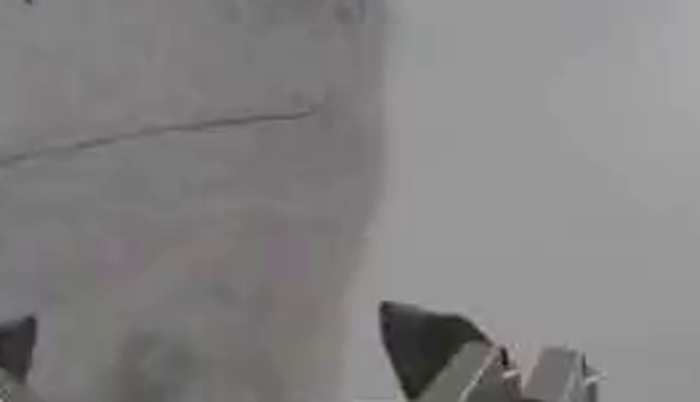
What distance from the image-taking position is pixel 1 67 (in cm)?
35.9

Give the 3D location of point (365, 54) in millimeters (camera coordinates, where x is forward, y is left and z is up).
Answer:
(376, -5, 62)

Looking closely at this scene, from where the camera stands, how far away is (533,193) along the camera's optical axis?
0.317 metres

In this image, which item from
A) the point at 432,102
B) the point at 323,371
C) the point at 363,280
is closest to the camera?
the point at 323,371

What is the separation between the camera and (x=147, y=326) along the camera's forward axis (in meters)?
0.263

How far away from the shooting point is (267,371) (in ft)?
0.838

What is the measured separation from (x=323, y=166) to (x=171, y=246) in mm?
66

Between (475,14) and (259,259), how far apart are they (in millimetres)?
176

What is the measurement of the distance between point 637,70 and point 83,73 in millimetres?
225

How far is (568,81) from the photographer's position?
0.368 metres

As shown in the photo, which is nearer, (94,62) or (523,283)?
(523,283)

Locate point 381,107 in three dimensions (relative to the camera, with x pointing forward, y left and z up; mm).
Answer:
(350, -11, 37)

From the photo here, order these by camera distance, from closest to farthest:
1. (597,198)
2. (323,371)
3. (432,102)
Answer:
(323,371) → (597,198) → (432,102)

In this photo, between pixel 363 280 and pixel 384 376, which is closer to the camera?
pixel 384 376

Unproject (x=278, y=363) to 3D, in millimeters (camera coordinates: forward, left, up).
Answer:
(258, 22, -47)

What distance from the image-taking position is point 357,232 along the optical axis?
299mm

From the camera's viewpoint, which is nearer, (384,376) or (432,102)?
(384,376)

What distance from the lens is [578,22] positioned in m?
0.399

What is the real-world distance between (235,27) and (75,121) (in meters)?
0.090

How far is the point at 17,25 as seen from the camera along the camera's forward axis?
1.256 feet

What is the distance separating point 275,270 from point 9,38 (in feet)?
0.605

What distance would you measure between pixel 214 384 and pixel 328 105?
5.36 inches

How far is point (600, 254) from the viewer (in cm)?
29.9
